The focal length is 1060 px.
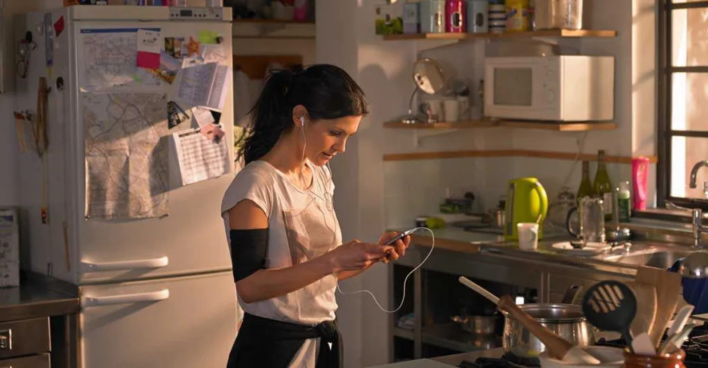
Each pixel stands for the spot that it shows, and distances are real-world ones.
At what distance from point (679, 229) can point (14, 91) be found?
2.63 m

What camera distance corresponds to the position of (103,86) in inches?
147

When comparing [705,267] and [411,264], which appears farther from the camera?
[411,264]

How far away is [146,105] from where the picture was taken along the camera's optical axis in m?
3.79

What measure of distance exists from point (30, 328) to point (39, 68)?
99 cm

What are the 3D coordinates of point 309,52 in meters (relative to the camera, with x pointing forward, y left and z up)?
(5.73, 0.24, 0.71)

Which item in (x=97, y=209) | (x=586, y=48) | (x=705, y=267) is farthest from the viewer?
(x=586, y=48)

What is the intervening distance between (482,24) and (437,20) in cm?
21

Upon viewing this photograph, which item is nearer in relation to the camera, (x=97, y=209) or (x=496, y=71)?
(x=97, y=209)

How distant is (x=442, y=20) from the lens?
448 centimetres

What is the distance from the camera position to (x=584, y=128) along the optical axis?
14.0 ft

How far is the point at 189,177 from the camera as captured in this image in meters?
3.88

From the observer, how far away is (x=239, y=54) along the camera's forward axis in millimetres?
5457

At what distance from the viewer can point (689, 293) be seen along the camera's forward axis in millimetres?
2631

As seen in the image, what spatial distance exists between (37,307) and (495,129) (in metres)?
2.29

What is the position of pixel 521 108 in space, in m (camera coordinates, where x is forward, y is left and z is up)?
(4.38, -0.70, 0.31)

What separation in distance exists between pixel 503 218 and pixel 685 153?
81 centimetres

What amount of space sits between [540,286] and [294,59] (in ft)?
7.52

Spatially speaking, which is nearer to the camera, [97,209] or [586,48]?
[97,209]

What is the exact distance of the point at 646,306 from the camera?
1.92 meters

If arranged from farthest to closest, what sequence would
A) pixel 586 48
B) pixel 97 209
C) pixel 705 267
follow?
1. pixel 586 48
2. pixel 97 209
3. pixel 705 267

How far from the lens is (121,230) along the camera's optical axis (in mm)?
3773

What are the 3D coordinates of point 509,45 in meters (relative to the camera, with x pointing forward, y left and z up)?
(4.66, -0.69, 0.61)
